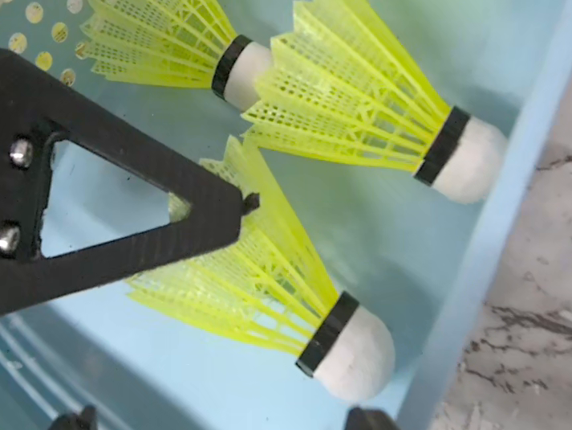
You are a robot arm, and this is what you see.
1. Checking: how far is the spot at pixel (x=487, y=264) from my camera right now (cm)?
11.1 cm
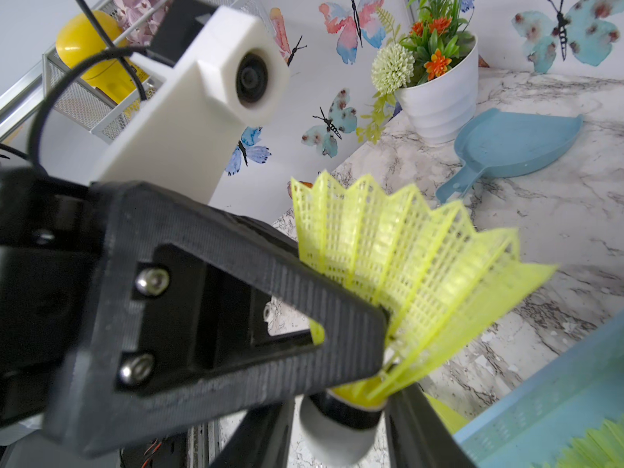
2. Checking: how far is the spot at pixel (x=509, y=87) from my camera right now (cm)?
42.4 cm
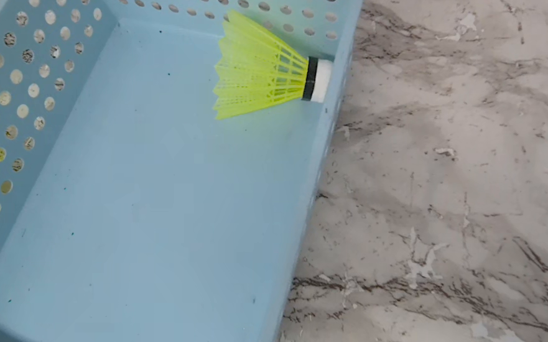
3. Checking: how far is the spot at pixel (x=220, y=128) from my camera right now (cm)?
28.1 cm
